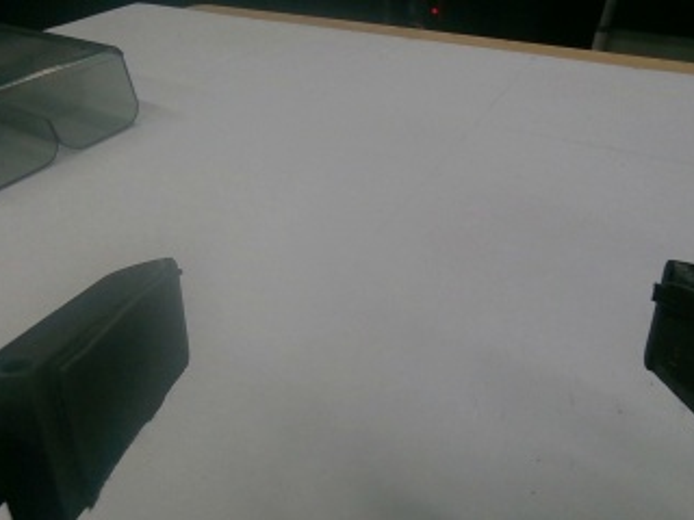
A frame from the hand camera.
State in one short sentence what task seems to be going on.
An open gripper is over a mostly empty white table, with no clear task under way.

Compared with the point at <324, 367>, is the spot seen at <16, 102> closer to the camera?
no

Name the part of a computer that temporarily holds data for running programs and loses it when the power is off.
RAM

Range to the point at <109, 265>, in cm? Roughly is fine. Leave out the unit.
22

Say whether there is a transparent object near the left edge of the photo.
Yes, there is.

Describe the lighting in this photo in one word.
Dim

